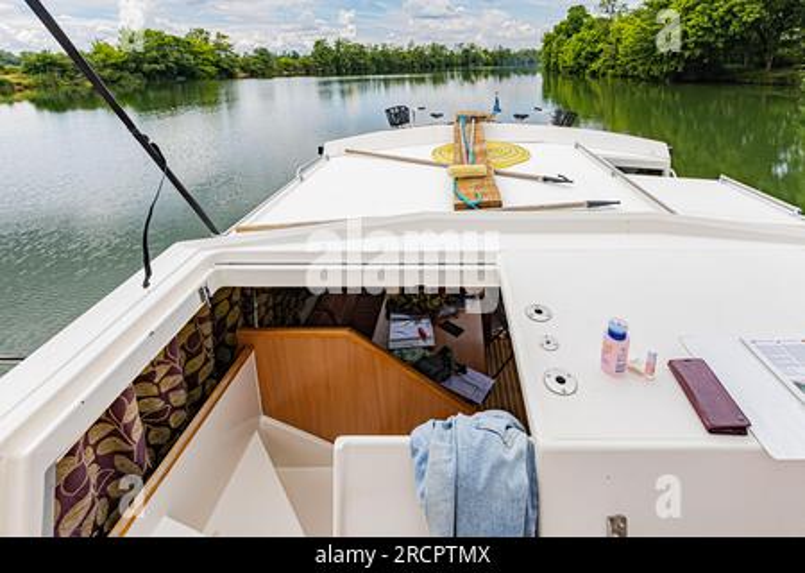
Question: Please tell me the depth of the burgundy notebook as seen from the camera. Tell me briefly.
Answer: 910 mm from the camera.

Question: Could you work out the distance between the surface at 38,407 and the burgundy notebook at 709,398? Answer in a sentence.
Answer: I'd say 1160 mm.

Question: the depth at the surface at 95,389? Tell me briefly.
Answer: 1037 mm or so.

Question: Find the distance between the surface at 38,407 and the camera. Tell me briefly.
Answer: 976 mm.

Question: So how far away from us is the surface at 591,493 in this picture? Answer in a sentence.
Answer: Its depth is about 868 mm.

